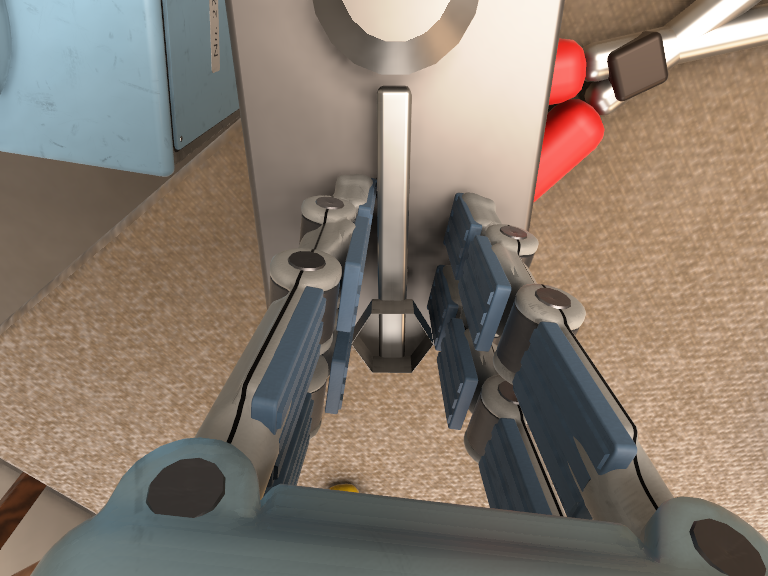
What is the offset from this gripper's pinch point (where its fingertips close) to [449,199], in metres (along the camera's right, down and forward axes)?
(0.016, -0.027, 0.011)

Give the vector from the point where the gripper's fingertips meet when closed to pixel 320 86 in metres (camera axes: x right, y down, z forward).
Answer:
(-0.027, -0.059, -0.006)

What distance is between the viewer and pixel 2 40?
12.62 inches

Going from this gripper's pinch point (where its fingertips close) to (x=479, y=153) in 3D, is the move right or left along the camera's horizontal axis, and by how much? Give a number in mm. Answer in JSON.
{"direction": "right", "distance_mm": 25}

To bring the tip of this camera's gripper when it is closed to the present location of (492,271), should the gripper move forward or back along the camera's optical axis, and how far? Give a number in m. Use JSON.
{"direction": "back", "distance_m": 0.041}

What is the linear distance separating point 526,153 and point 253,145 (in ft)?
0.297

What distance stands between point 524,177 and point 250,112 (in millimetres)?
93

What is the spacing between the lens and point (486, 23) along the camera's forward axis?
0.135 meters

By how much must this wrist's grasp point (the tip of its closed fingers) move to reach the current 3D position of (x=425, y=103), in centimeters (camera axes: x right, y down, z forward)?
(0.6, -5.4, -0.3)

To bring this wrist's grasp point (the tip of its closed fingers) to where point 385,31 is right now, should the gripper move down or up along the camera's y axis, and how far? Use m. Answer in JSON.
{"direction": "up", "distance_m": 0.059}

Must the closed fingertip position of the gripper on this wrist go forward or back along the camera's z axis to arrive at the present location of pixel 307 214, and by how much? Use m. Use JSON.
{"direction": "back", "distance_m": 0.028}

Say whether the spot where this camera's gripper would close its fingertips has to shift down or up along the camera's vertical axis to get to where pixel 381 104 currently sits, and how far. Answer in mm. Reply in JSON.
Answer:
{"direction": "up", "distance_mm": 48}

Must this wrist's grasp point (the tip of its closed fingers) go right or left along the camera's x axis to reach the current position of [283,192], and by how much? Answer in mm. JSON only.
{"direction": "left", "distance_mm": 42}

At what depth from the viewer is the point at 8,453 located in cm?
36.2

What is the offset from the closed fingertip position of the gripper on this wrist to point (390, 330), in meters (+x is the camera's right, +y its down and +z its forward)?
(-0.005, 0.020, 0.016)

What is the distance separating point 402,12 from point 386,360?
110 mm

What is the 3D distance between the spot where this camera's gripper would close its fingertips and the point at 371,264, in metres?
0.026

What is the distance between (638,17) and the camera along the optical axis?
0.668 feet

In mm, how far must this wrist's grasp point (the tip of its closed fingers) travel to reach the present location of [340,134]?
51

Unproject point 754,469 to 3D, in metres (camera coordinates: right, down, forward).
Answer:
(0.291, 0.142, 0.360)
